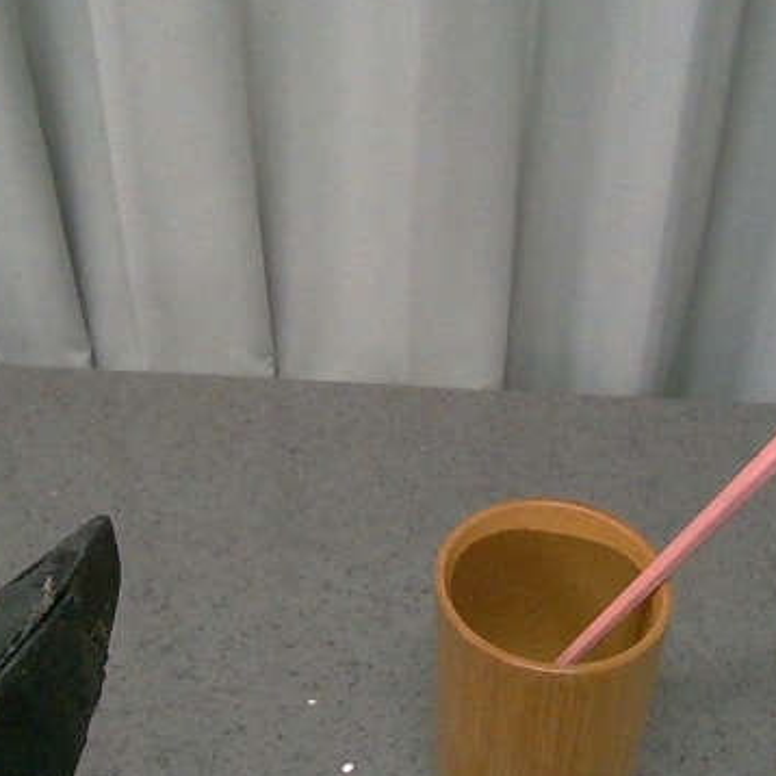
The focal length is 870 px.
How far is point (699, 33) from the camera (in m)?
0.511
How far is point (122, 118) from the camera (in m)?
0.539
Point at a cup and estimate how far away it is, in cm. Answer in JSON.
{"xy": [538, 742], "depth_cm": 29.5}
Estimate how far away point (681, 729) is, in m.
0.396
